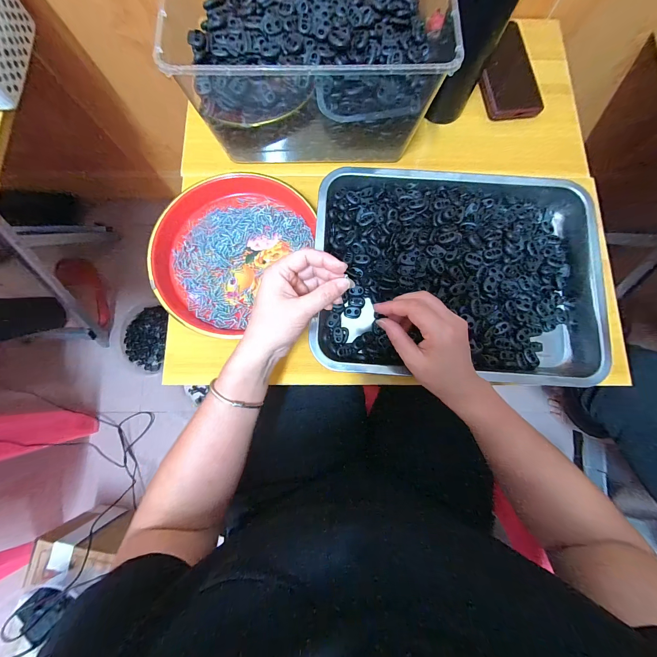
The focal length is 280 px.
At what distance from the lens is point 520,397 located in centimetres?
91.8

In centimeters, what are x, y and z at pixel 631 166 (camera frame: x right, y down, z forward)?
(77.2, -41.2, 72.3)

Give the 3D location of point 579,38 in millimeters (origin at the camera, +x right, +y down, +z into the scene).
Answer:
(487, -562, 550)

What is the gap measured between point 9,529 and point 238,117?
108.8cm

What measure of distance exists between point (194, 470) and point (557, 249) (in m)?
0.52

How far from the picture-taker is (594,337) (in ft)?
1.15

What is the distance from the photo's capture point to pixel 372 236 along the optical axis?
0.36m

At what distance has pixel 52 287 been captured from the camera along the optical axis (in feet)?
2.27

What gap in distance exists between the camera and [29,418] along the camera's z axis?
28.96 inches

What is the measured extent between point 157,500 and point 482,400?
0.33 meters

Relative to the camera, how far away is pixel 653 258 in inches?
27.37

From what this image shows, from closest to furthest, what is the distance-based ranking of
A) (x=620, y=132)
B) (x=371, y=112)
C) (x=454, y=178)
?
(x=371, y=112)
(x=454, y=178)
(x=620, y=132)

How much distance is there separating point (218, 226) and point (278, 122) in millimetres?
152

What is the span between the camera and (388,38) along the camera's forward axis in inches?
13.20

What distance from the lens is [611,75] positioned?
2.012ft

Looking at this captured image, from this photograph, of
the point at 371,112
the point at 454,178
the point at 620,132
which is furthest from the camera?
the point at 620,132

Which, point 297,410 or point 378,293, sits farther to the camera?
point 297,410

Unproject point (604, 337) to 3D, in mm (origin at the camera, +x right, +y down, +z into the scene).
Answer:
(335, 11, 344)

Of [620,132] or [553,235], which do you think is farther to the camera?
[620,132]

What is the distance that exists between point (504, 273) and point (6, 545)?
4.057ft

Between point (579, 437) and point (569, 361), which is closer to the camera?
point (569, 361)

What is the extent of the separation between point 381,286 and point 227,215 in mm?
237

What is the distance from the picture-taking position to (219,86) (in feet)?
1.10
